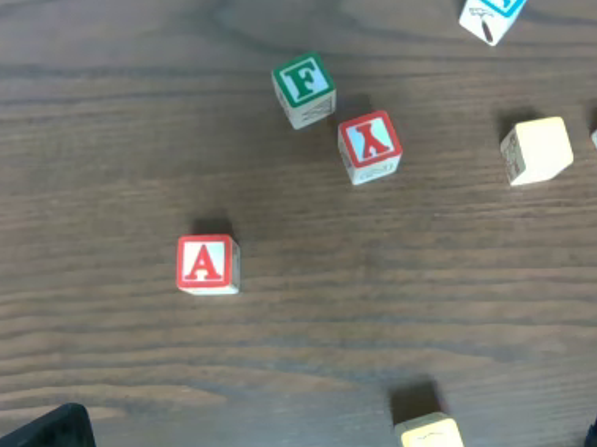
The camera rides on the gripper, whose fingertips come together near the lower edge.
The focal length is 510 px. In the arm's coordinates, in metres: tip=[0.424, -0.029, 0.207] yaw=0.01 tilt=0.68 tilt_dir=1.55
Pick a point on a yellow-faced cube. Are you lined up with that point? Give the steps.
Yellow-faced cube: pixel (430, 433)
Where the gripper would land if lowered straight down: (324, 390)
Offset right in the image ≈ 0.057 m
Offset up in the image ≈ -0.022 m
Image right, in the arm's axes = (cos(yaw), sin(yaw)) = (cos(0.01), sin(0.01)) = (1.000, 0.010)
Image up, in the arm's axes = (-sin(yaw), cos(yaw)) = (-0.010, 1.000)
Move = offset right × image right + offset up × image up = 0.057 × (1.000, 0.010) + (-0.022) × (-0.010, 1.000) = (0.057, -0.021) m
New position = tip + move = (0.424, -0.029) + (0.057, -0.021) = (0.481, -0.050) m
Length of the move = √(0.057² + (-0.021)²) = 0.061 m
Lined up (within 0.02 m)? 0.061 ≥ 0.02, so no
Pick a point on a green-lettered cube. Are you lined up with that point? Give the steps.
Green-lettered cube: pixel (304, 81)
Where the gripper would land if lowered straight down: (324, 390)
Offset right in the image ≈ -0.015 m
Offset up in the image ≈ 0.182 m
Image right, in the arm's axes = (cos(yaw), sin(yaw)) = (cos(0.01), sin(0.01)) = (1.000, 0.010)
Image up, in the arm's axes = (-sin(yaw), cos(yaw)) = (-0.010, 1.000)
Move = offset right × image right + offset up × image up = -0.015 × (1.000, 0.010) + 0.182 × (-0.010, 1.000) = (-0.017, 0.182) m
New position = tip + move = (0.424, -0.029) + (-0.017, 0.182) = (0.407, 0.153) m
Length of the move = √((-0.017)² + 0.182²) = 0.183 m
Lined up (within 0.02 m)? 0.183 ≥ 0.02, so no
